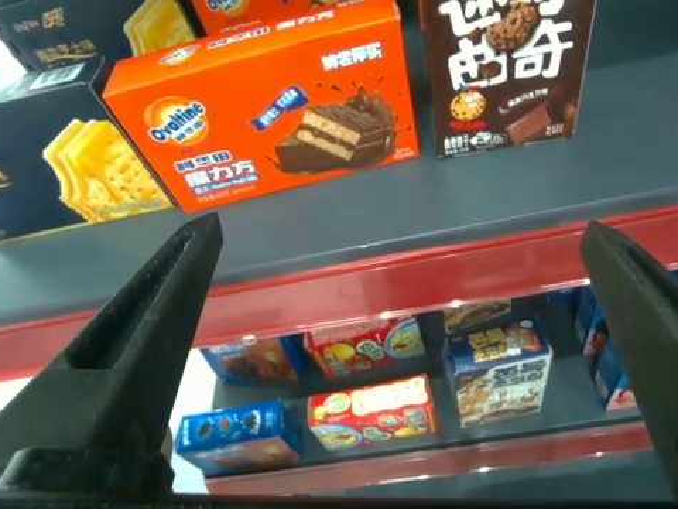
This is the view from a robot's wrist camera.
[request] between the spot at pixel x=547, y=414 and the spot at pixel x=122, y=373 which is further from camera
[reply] the spot at pixel x=547, y=414
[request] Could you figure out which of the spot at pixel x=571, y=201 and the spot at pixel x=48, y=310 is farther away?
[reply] the spot at pixel x=48, y=310
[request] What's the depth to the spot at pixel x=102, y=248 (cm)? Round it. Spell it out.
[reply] thirty-five centimetres
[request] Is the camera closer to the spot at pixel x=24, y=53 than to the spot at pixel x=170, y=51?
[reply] no
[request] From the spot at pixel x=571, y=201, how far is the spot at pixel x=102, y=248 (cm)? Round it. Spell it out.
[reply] thirty-two centimetres
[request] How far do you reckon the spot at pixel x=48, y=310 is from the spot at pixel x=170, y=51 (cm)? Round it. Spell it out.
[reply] nineteen centimetres
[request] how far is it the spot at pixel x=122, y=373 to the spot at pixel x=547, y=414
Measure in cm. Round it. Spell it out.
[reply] sixty-one centimetres
